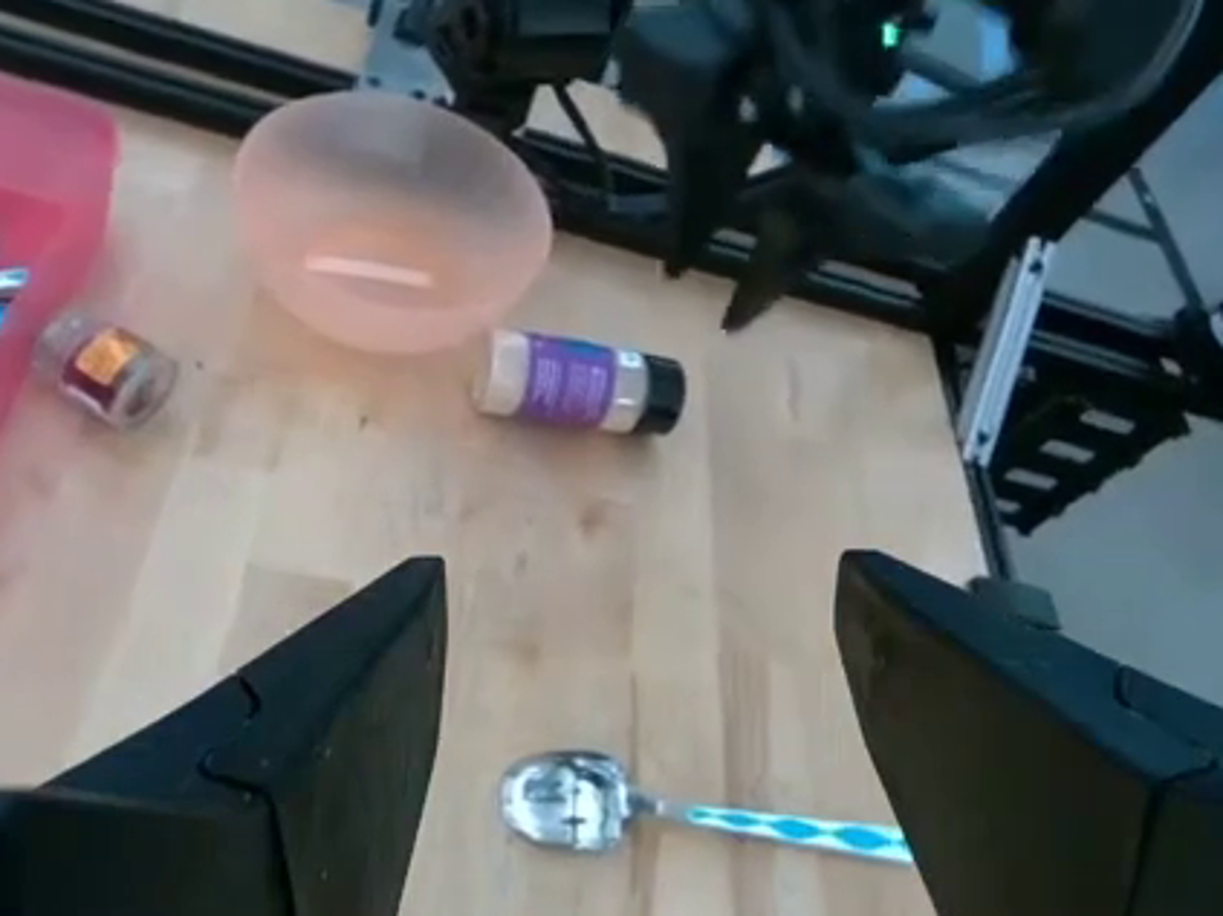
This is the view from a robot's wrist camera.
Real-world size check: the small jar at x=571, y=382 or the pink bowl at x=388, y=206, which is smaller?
small jar
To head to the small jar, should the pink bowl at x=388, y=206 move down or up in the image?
down
